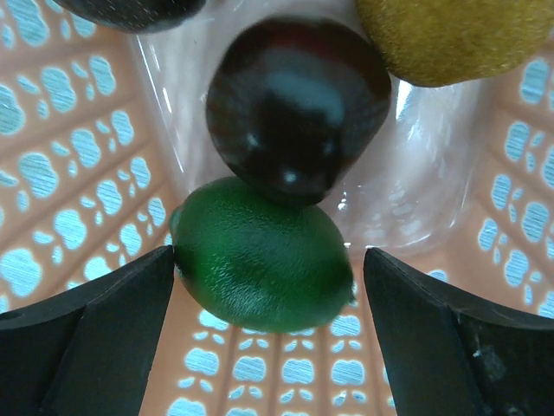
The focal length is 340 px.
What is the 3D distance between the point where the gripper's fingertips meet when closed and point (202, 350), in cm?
5.3

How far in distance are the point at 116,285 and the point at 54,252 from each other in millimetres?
27

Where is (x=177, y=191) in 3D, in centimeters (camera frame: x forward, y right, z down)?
(18.3, -5.1, -1.1)

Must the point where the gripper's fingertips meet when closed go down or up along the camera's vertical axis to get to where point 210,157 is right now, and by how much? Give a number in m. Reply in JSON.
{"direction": "up", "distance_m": 0.046}

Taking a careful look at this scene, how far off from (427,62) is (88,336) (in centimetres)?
12.0

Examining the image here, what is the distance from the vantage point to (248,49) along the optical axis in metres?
0.10

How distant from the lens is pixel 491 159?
151 mm

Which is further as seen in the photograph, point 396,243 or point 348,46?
point 396,243

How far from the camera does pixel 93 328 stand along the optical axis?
0.08 m

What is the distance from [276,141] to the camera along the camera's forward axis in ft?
0.35

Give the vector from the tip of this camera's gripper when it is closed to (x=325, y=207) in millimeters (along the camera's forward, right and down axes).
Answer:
(36, 31, -20)

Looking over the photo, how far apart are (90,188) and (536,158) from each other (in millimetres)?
164

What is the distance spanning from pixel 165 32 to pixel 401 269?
13.8cm

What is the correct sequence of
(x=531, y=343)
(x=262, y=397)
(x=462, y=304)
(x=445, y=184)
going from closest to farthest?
(x=531, y=343) → (x=462, y=304) → (x=262, y=397) → (x=445, y=184)

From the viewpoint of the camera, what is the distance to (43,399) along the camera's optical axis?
6.8cm

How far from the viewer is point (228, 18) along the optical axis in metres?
0.14

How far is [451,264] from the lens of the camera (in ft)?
0.57

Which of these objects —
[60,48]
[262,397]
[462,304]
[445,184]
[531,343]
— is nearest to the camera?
[531,343]

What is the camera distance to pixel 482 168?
159 mm

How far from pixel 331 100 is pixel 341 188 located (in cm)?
8.3

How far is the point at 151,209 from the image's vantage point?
0.16 meters

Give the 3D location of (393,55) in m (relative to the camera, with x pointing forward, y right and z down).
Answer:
(0.105, 0.038, -0.049)

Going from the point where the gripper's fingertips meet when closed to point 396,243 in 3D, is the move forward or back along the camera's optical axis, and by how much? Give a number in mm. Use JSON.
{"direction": "forward", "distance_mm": 41}

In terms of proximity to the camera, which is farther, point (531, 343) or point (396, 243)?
point (396, 243)

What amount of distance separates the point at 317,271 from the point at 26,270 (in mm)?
94

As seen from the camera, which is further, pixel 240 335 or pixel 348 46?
pixel 240 335

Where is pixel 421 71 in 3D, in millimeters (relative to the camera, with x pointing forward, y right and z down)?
(105, 46, -44)
